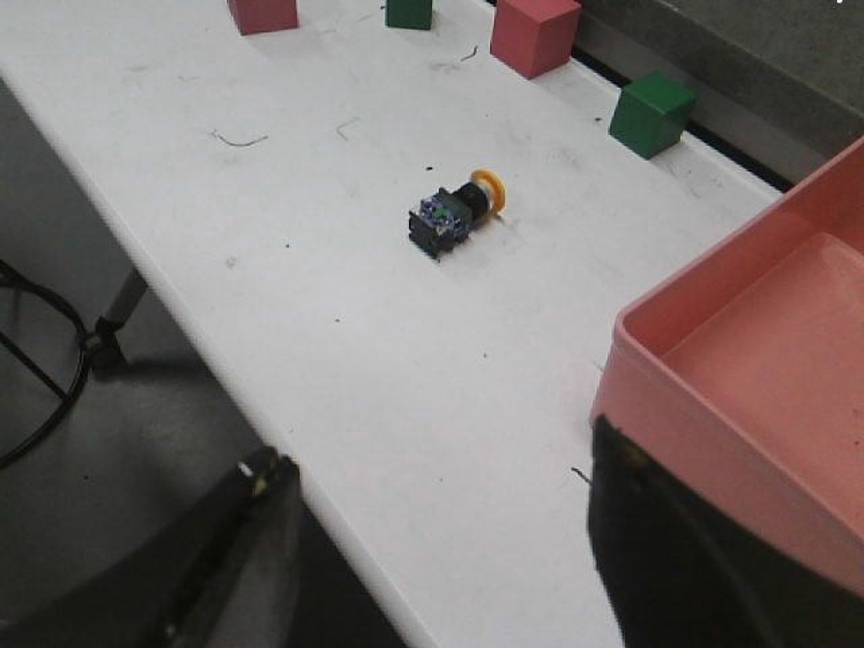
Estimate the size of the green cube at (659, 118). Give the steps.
Actual span ≈ 6.6 cm
Opposite edges: (620, 95), (681, 132)
Span in pixels = √((681 − 620)² + (132 − 95)²) = 71 px
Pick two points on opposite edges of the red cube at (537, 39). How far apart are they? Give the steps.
Actual span ≈ 8.2 cm
Opposite edges: (492, 39), (574, 39)
Span in pixels = 574 − 492 = 82 px
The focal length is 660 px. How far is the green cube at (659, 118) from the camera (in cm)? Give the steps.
Depth = focal length × actual span / span in pixels = 660 × 6.6 / 71 = 61.4 cm
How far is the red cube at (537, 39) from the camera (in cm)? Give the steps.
Depth = focal length × actual span / span in pixels = 660 × 8.2 / 82 = 66.0 cm
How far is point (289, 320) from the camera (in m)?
0.471
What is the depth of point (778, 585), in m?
0.069
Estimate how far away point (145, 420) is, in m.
1.229
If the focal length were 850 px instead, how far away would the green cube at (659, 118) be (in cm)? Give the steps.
Depth = focal length × actual span / span in pixels = 850 × 6.6 / 71 = 79.0 cm
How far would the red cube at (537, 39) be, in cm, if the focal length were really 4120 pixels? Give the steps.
Depth = focal length × actual span / span in pixels = 4120 × 8.2 / 82 = 412.0 cm
